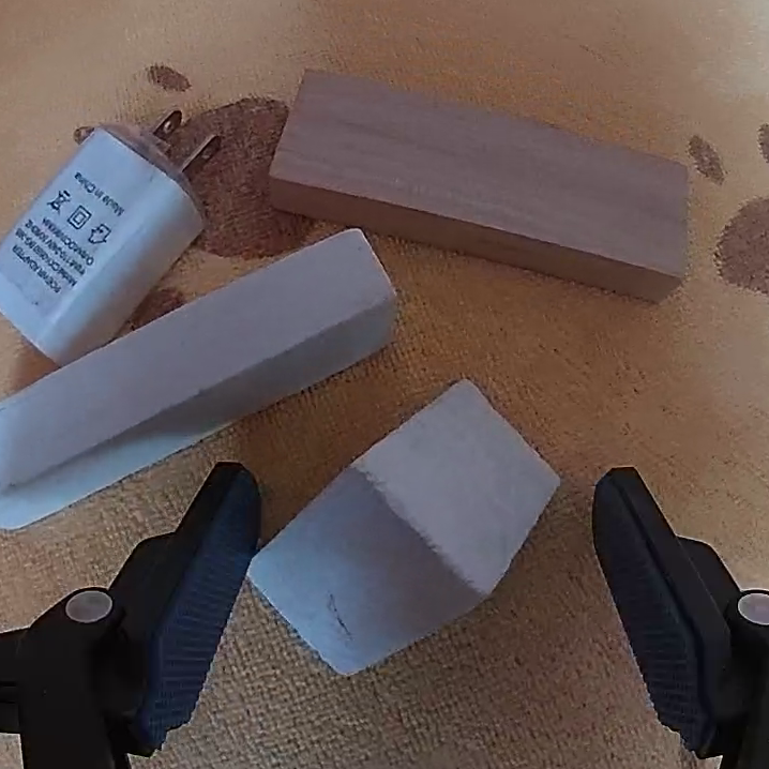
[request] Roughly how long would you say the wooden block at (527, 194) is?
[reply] A ruler laid along the wooden block at (527, 194) would read about 8.9 centimetres.
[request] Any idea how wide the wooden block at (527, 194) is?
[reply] The estimated width of the wooden block at (527, 194) is 3.1 centimetres.
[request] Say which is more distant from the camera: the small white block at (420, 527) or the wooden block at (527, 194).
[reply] Checking the small white block at (420, 527) against the wooden block at (527, 194), the farther from the camera turns out to be the wooden block.
